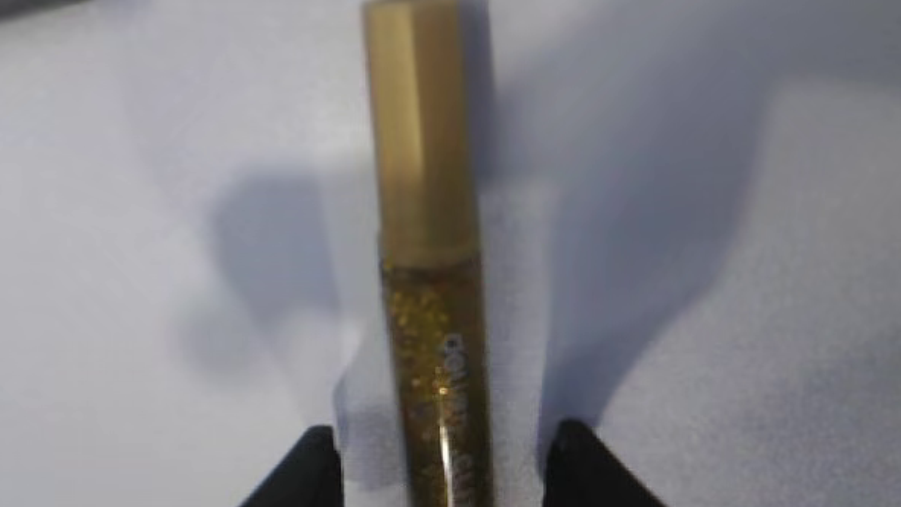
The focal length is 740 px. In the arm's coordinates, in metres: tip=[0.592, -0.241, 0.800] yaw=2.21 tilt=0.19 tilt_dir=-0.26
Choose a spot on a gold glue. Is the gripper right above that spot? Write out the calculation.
Gold glue: at (431, 226)
Spot straight below the gripper: (440, 445)
Offset right in the picture: about 0.000 m
Offset up in the picture: about 0.044 m
Picture right, in the arm's axes = (cos(yaw), sin(yaw)) = (cos(2.21), sin(2.21)) = (-0.597, 0.803)
Picture up, in the arm's axes = (-sin(yaw), cos(yaw)) = (-0.803, -0.597)
Move = offset right * picture right + offset up * picture up = 0.000 * (-0.597, 0.803) + 0.044 * (-0.803, -0.597) = (-0.035, -0.026) m
Target = tip + move = (0.592, -0.241) + (-0.035, -0.026) = (0.557, -0.267) m
Length of the move = sqrt((-0.035)^2 + (-0.026)^2) = 0.044 m
Lined up (within 0.02 m)? 0.044 >= 0.02, so no
